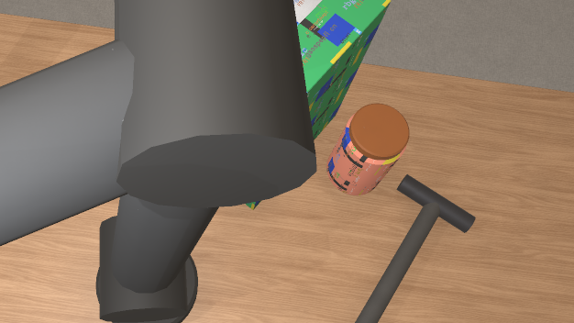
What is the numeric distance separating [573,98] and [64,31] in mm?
805

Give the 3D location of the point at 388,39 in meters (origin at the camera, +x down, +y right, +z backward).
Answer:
(-0.398, 0.330, -2.009)

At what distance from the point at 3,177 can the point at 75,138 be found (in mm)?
38

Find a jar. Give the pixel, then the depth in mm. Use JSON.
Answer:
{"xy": [368, 149], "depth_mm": 747}

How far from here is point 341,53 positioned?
63.2cm

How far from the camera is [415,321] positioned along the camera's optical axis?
2.679ft

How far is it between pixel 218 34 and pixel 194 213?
15.9 cm

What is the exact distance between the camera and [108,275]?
2.116 ft

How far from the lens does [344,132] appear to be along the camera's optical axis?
0.780 metres

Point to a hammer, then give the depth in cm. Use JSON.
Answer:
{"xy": [398, 267], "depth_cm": 81.5}

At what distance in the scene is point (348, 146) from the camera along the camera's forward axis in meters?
0.767

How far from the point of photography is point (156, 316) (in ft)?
2.224

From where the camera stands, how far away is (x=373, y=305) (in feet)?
2.597

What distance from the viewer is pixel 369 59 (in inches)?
77.53

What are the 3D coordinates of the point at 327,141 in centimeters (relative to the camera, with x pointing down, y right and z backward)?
(-2.9, 6.0, -90.1)
